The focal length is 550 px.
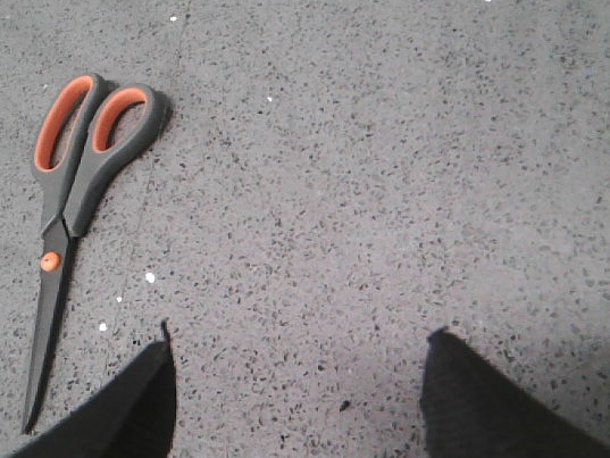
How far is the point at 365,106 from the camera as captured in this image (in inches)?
10.99

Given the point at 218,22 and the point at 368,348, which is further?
the point at 218,22

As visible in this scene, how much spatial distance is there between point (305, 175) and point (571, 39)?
13.9 centimetres

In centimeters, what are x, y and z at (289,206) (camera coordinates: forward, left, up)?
(26.6, 0.8, 1.1)

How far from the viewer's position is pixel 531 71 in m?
0.259

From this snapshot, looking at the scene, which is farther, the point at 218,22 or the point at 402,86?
the point at 218,22

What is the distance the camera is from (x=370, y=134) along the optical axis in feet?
0.886

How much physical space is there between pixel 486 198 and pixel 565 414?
0.292 feet

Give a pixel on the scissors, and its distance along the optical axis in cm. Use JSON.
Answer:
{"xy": [73, 206], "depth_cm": 29.6}

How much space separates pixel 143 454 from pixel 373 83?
231 millimetres

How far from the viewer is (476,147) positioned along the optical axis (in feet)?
0.818

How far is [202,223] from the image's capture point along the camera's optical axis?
10.91 inches

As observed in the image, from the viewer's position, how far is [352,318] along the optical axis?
231 millimetres

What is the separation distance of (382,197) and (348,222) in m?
0.019

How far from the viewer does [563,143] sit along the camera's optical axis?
0.237m

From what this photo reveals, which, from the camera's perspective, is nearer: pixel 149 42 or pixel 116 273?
pixel 116 273

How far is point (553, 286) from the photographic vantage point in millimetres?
212

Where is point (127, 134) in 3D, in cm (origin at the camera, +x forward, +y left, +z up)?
(31.8, 10.1, 5.4)
